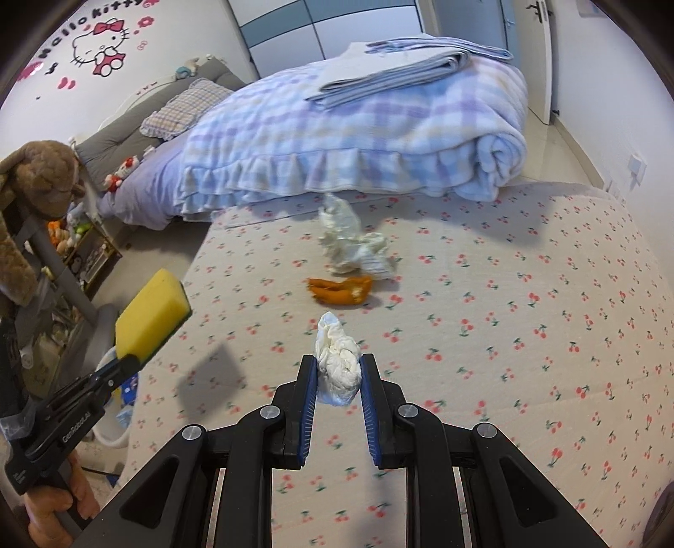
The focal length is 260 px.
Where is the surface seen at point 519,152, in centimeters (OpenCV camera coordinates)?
(18.3, -14.6, 18.6)

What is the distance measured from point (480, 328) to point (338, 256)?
0.163 meters

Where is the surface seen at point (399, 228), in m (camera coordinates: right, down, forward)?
(0.076, -0.085, 0.310)

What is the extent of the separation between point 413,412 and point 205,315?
307 mm

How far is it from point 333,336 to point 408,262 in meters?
0.186

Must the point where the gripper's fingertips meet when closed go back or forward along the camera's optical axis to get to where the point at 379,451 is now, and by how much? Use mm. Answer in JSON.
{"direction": "back", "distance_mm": 65}

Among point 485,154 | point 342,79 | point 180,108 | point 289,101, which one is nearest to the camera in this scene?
point 485,154

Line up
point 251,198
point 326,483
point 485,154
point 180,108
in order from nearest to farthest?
point 326,483, point 485,154, point 251,198, point 180,108

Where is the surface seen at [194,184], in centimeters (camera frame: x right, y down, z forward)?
(-29.0, -22.5, 42.9)

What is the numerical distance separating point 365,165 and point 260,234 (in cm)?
18.6

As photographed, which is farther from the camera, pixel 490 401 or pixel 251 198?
pixel 251 198

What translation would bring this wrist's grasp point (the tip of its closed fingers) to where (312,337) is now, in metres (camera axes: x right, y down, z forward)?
(-0.028, 0.004, 0.127)

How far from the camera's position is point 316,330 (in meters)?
0.260

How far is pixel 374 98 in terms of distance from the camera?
9.54 inches

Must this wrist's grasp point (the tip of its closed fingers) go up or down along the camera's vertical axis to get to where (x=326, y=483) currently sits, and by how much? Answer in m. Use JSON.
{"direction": "down", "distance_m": 0.118}

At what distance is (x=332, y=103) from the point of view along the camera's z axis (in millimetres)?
265

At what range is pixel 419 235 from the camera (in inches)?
11.69

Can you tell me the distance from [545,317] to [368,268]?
191 millimetres

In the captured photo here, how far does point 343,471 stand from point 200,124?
0.642m

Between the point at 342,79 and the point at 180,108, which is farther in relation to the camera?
the point at 180,108

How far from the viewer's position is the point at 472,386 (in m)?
0.190

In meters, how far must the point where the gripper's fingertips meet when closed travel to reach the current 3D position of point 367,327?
0.121

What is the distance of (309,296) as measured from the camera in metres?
0.285

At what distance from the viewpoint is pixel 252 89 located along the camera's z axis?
382mm

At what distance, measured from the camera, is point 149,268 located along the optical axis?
1.035 meters

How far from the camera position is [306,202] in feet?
1.218
